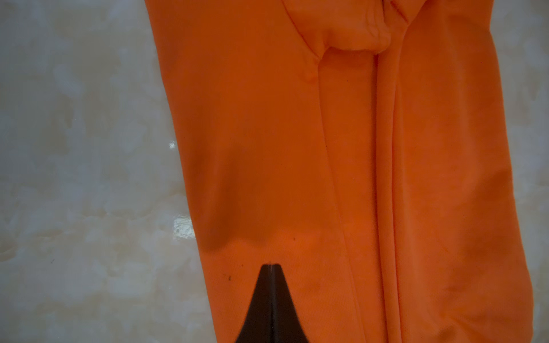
### How far away does pixel column 401, row 267 sit from the point where this was shot?
a: 13.4 cm b: 36.6 cm c: 22.1 cm
a

### What depth does the camera see pixel column 57, row 240 at?
a: 7.6 cm b: 14.4 cm
b

### distance from camera to pixel column 411, row 314?
a: 6.6 cm b: 13.6 cm
b

### Work out how far pixel column 272, row 86 is from the camera's viewpoint.
a: 4.2 cm b: 22.9 cm c: 7.4 cm d: 13.0 cm
d

### Please tell me the depth of pixel column 143, row 247 as seen from the camera.
a: 14.5 cm b: 8.7 cm c: 24.4 cm
a

### What is the distance between the camera and pixel column 463, row 241?
a: 27.3 cm b: 13.6 cm
b

